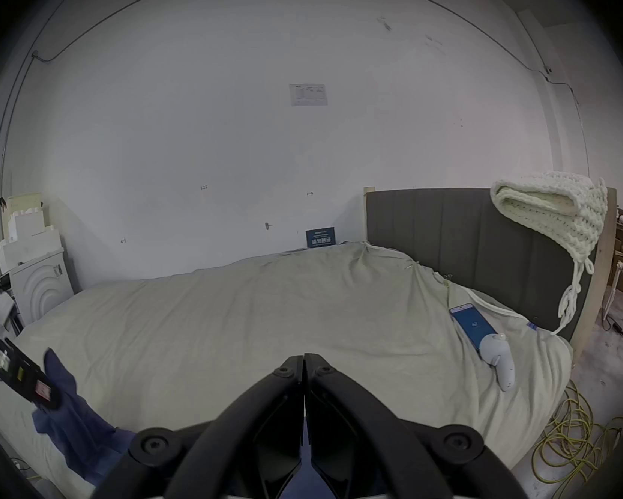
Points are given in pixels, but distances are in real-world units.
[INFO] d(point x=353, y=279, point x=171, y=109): 141.0 cm.
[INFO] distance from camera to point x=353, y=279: 71.0 cm.
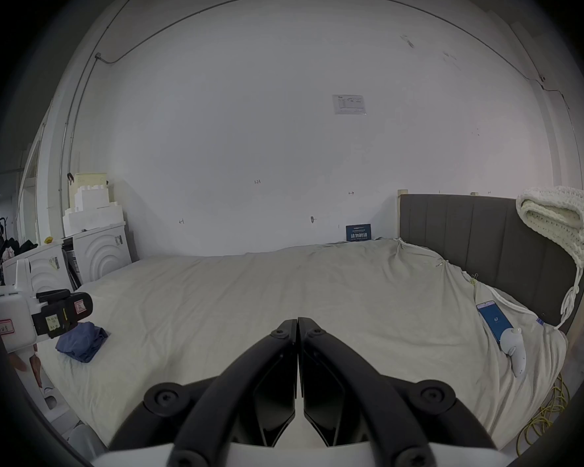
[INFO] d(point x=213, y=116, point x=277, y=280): 122.9 cm.
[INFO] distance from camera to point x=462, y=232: 50.6 cm.
